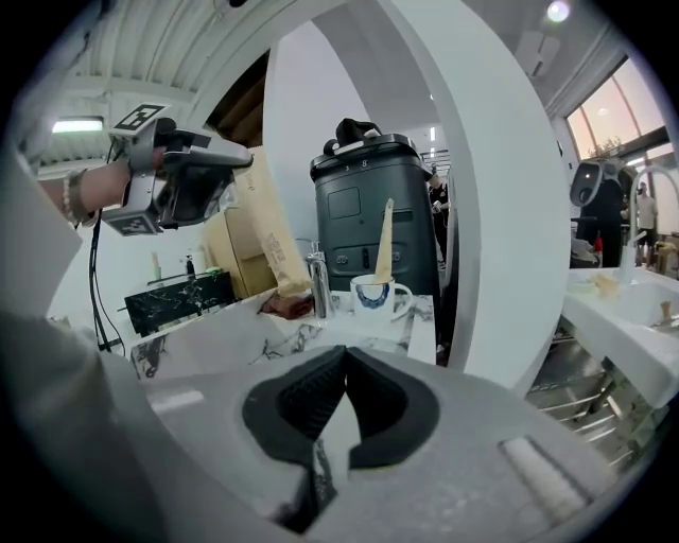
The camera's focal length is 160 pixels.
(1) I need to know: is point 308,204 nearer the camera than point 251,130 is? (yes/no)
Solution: Yes
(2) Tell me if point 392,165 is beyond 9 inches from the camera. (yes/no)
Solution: Yes
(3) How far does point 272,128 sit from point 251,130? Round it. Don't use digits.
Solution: Sixty-one inches
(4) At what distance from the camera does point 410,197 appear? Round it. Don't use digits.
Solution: Twenty-three inches
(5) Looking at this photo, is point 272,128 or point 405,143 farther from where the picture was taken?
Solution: Point 272,128
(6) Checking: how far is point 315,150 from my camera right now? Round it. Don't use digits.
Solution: Forty inches
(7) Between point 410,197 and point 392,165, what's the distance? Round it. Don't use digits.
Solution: Six inches
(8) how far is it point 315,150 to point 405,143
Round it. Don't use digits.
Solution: Thirty-one inches
